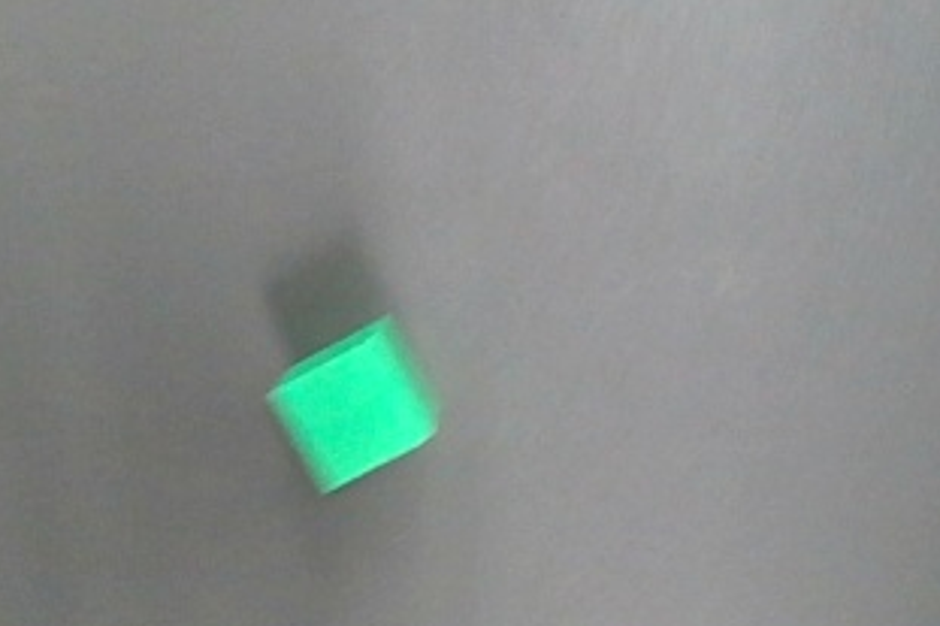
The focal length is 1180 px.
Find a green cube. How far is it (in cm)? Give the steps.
Position in the image: (355, 406)
Endpoints: (324, 348), (386, 462)
Span in pixels = √((386 - 324)² + (462 - 348)²) = 130 px
Actual span ≈ 3.9 cm
Distance from the camera = focal length × actual span / span in pixels = 1180 × 3.9 / 130 = 35.4 cm
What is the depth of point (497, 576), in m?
0.397
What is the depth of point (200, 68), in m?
0.359
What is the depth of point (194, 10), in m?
0.355
